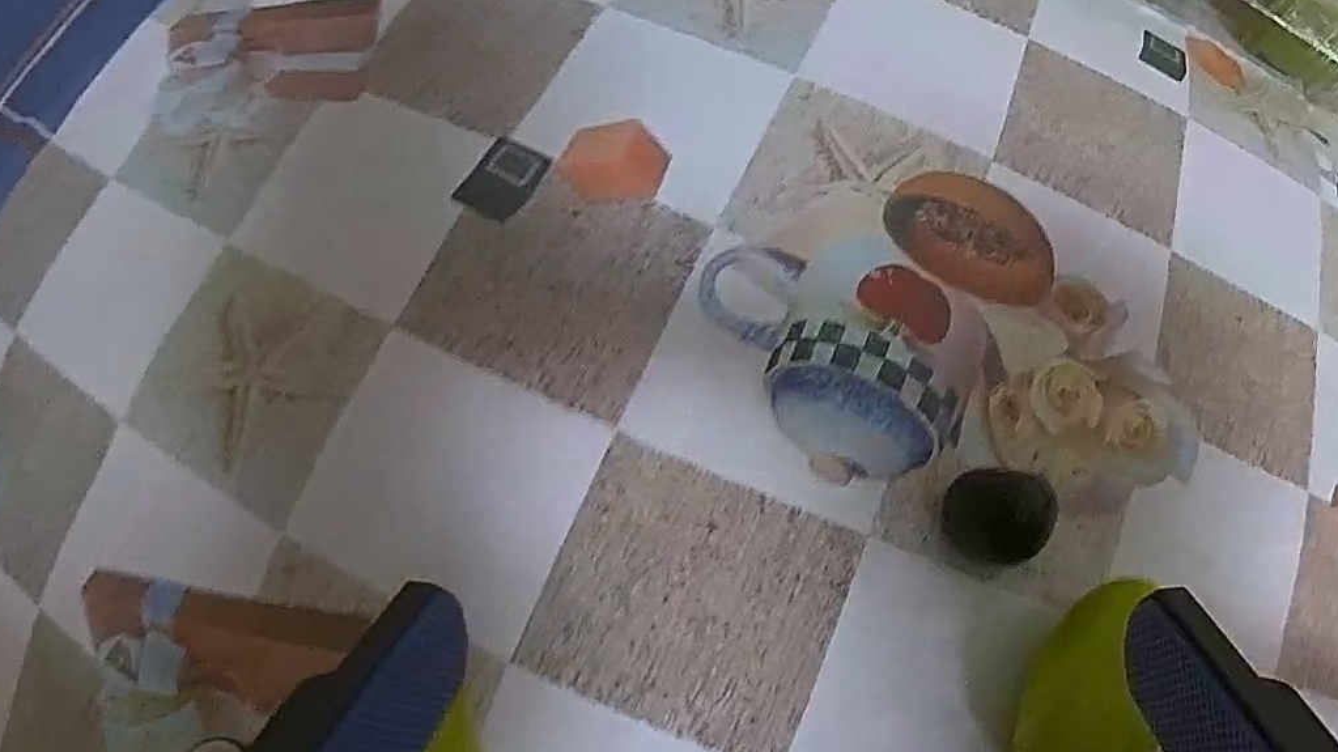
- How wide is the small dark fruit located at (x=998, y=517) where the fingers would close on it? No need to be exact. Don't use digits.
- three centimetres
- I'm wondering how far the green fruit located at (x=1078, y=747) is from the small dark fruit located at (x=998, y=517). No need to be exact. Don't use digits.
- six centimetres
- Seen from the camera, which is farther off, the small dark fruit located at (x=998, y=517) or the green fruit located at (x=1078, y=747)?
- the small dark fruit
